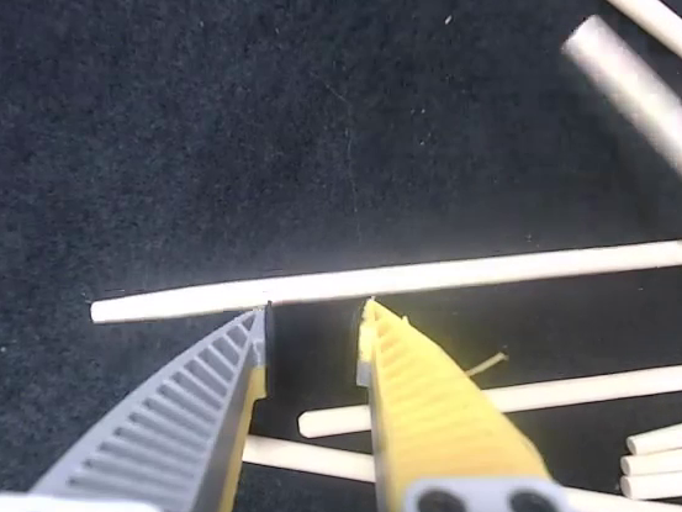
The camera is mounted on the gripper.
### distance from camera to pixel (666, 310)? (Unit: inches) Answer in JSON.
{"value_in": 5.4}

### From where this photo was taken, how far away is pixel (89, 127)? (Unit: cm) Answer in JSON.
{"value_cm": 12.7}

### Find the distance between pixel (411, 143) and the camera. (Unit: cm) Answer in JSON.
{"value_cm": 13.2}

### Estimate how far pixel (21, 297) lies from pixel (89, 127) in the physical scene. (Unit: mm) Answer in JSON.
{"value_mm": 42}

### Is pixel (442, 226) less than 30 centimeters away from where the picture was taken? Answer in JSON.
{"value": true}

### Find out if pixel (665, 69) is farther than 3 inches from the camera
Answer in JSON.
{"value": true}

